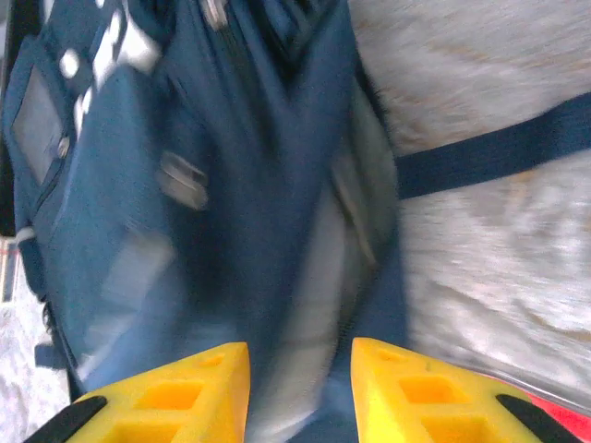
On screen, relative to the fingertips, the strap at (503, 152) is higher.
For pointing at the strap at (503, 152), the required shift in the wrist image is up.
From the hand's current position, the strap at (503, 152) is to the right.
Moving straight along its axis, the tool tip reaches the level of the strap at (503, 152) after 0.106 m.
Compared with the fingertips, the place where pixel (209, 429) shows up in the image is lower.
